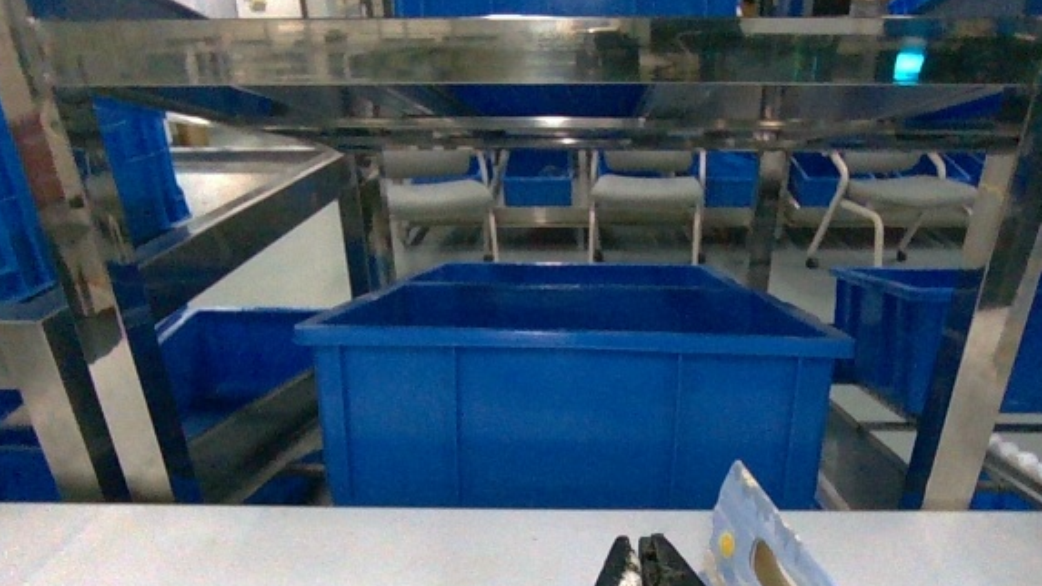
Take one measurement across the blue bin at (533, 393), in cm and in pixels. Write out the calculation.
True size ≈ 43.6 cm
Edge pixels: (320, 391), (825, 396)
Size in the image = √((825 − 320)² + (396 − 391)²) = 505 px
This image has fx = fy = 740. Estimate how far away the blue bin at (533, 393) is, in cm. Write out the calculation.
Depth = focal length × true size ÷ size in the image = 740 × 43.6 ÷ 505 = 63.9 cm
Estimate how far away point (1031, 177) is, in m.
0.465
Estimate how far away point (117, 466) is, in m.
0.618
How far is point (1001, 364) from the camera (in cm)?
52.6
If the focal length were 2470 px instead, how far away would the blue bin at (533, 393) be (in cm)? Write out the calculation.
Depth = focal length × true size ÷ size in the image = 2470 × 43.6 ÷ 505 = 213.3 cm
